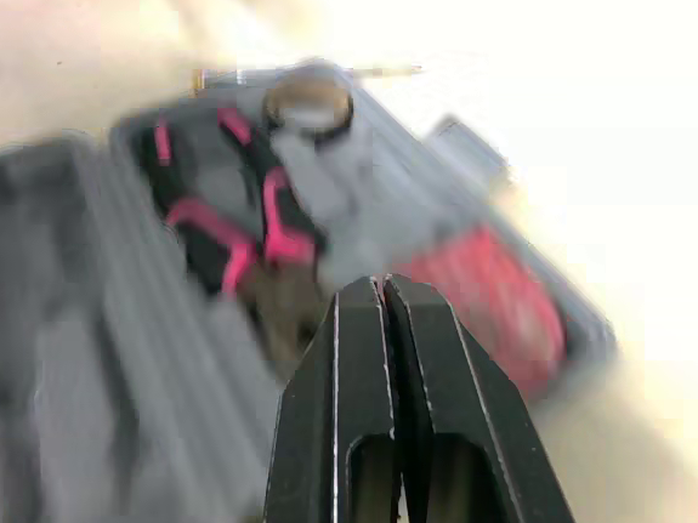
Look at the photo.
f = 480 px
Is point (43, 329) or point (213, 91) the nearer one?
point (43, 329)

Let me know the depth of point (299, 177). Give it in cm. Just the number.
20.2

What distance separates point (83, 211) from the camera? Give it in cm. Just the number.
19.0

